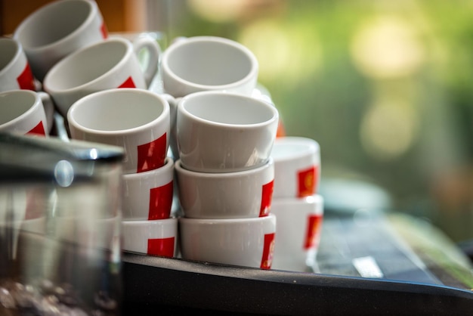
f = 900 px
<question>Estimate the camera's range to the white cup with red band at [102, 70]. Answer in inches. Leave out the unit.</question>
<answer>25</answer>
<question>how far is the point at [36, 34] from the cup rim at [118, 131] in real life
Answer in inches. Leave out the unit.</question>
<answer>7</answer>
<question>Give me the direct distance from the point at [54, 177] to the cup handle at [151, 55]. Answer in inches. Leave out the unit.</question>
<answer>9</answer>
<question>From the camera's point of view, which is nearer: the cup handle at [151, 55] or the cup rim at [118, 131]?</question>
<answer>cup rim</answer>
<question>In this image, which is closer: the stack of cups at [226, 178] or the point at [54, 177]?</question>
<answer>point at [54, 177]</answer>
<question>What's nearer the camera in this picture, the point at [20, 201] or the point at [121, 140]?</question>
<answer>point at [20, 201]</answer>
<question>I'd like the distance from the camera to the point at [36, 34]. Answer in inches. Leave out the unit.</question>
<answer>26</answer>
